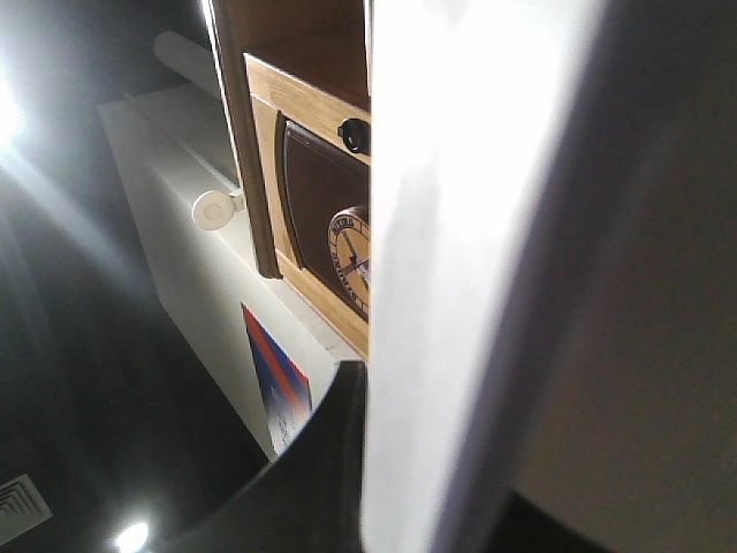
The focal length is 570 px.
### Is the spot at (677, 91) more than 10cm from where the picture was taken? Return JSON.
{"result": false}

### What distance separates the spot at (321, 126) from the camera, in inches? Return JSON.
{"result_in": 33.5}

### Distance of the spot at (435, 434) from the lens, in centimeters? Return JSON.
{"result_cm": 8.0}

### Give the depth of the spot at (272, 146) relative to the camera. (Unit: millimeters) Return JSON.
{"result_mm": 981}

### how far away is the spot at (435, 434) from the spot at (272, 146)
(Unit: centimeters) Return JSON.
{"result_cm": 94.3}

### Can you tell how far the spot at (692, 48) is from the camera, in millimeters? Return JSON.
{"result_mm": 68}

